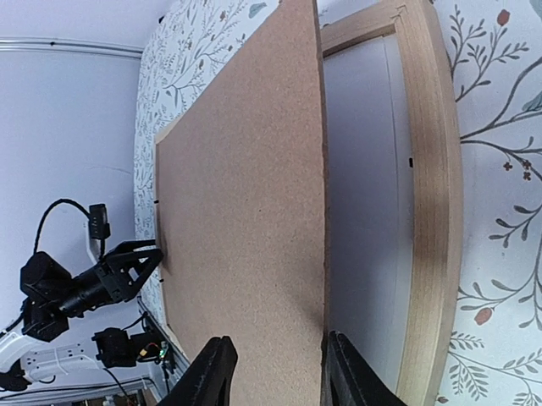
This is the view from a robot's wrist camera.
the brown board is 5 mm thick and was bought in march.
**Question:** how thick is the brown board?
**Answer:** 5 mm

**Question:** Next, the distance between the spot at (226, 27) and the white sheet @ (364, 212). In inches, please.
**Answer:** About 10.9 inches

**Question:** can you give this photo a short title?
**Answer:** robot grippers handling a framed brown board

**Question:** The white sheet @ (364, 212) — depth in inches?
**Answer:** About 6.7 inches

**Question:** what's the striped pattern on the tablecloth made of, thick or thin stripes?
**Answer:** it isn't striped, it has a pattern of leafy sprigs and branches.

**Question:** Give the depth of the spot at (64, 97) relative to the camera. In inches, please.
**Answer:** About 24.4 inches

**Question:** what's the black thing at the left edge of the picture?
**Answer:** a robot arm with a gripper

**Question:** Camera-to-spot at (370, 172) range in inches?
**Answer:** About 6.6 inches

